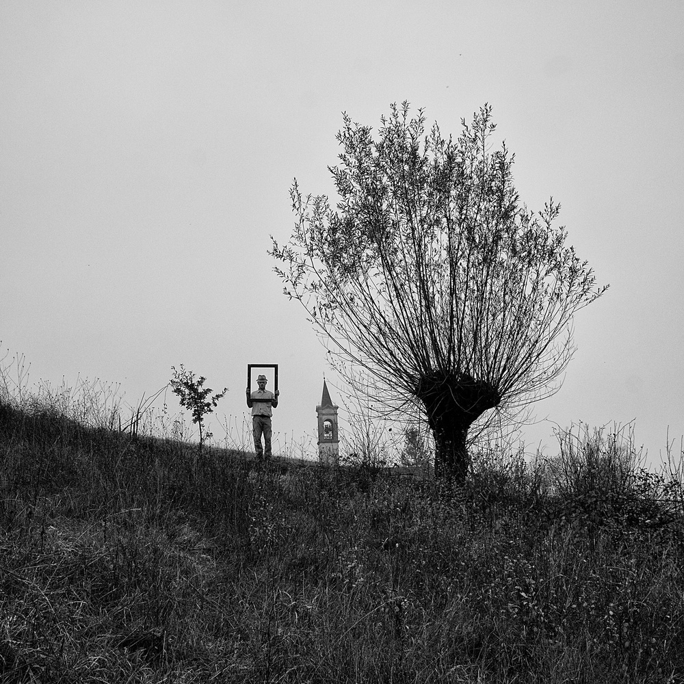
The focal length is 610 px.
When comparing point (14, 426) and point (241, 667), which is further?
point (14, 426)

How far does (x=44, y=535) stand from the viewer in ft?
19.1

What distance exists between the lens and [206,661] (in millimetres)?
4703

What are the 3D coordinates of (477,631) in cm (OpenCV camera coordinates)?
(121, 259, 546)

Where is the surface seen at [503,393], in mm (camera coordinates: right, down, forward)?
(3168, 1016, 12016)

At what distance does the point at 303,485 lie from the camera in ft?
33.1

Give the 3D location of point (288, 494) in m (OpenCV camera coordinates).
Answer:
(-0.83, 2.35, 9.42)

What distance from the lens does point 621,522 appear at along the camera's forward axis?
380 inches

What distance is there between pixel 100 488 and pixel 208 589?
277 centimetres

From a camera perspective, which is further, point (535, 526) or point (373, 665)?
point (535, 526)

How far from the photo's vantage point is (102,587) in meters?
5.36

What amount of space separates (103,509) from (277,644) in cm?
333

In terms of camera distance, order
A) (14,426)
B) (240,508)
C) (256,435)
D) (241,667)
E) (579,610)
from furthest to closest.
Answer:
(256,435), (14,426), (240,508), (579,610), (241,667)

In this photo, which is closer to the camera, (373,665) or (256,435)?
(373,665)

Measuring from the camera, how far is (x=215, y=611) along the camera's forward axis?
5.34 metres

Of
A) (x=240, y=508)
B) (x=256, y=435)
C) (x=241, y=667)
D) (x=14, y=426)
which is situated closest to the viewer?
(x=241, y=667)

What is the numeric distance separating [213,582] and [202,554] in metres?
0.73

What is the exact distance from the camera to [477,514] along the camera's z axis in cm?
904

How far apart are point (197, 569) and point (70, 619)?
148 cm

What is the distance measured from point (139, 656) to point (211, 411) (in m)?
17.0

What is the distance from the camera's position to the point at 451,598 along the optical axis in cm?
607

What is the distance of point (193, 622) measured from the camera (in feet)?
16.6

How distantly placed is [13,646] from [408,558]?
423 cm
